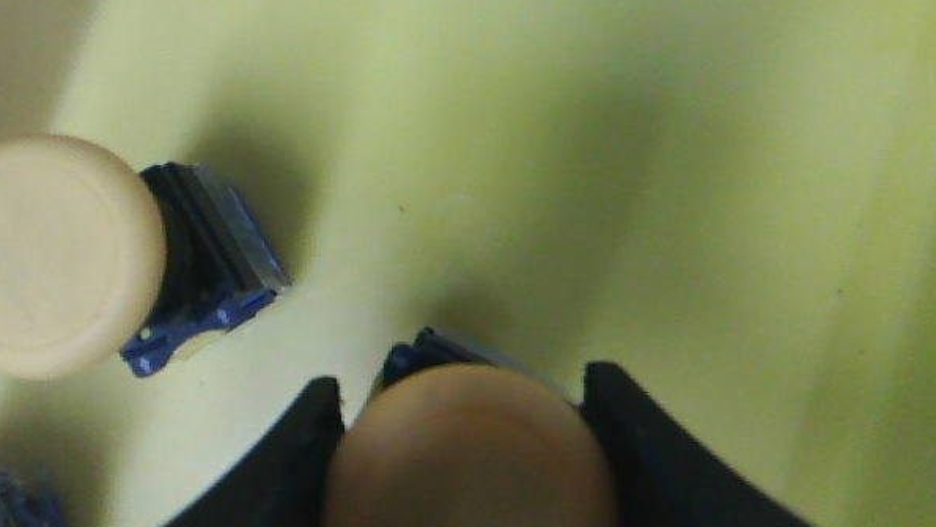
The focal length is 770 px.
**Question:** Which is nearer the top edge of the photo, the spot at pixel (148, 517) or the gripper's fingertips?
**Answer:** the gripper's fingertips

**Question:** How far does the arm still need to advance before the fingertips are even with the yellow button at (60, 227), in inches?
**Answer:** 0.7 in

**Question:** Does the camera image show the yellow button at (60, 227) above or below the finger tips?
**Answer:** above

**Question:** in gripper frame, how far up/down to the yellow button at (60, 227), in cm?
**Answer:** 2.5 cm up

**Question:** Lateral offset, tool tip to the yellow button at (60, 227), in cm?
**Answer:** 6.7 cm left

